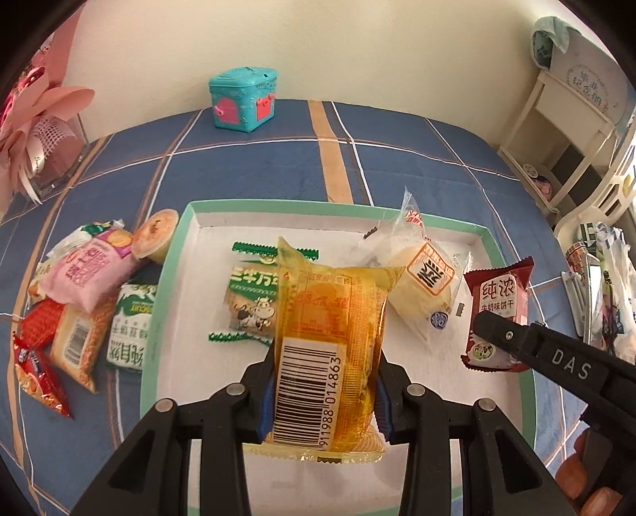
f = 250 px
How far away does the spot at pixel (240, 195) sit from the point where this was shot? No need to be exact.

223 mm or so.

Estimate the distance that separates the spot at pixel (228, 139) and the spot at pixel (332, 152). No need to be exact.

I'd say 142 mm.

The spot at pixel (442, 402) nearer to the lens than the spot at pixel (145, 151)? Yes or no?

yes

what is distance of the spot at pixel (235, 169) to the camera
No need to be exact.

240 mm from the camera.

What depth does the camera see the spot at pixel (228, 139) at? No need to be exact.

Its depth is about 272 mm.

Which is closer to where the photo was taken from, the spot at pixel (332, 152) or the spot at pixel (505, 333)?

the spot at pixel (505, 333)

